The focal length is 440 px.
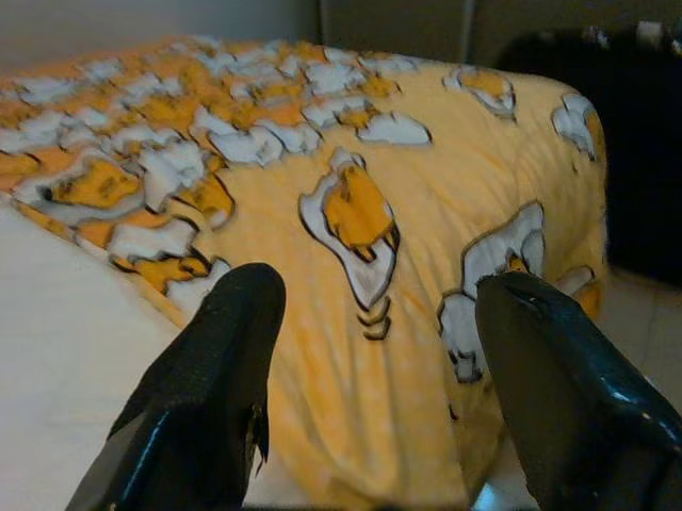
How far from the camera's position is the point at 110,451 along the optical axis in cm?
5.8

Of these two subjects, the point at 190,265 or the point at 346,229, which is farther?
the point at 346,229

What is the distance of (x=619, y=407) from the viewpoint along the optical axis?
0.06m

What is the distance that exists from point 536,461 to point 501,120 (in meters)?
0.75

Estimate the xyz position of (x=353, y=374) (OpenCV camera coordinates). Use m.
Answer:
(0.005, 0.099, 0.365)

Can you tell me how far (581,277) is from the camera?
791 millimetres

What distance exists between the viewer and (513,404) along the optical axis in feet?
0.29

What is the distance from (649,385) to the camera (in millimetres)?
63

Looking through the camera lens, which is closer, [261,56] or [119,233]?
[119,233]

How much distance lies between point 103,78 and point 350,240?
0.89m

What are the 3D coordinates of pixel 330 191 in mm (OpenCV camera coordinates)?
(-21, -82, 542)

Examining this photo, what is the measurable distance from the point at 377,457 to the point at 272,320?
0.28 meters

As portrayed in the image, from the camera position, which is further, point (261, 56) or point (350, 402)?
point (261, 56)

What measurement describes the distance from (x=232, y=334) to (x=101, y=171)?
0.63m

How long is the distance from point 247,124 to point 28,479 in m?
0.58

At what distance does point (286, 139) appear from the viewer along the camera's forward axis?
673 millimetres

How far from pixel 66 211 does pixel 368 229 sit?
385 millimetres

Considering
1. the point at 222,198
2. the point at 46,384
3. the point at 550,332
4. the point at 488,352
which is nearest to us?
the point at 550,332

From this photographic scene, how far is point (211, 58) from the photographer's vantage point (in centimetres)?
111.4

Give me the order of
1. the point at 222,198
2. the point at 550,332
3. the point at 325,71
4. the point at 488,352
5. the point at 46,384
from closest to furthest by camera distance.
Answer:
1. the point at 550,332
2. the point at 488,352
3. the point at 46,384
4. the point at 222,198
5. the point at 325,71

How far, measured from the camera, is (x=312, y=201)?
1.737 ft

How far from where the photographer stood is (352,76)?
935mm

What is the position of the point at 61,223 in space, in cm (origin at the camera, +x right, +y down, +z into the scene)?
(-35.1, -4.2, 52.4)
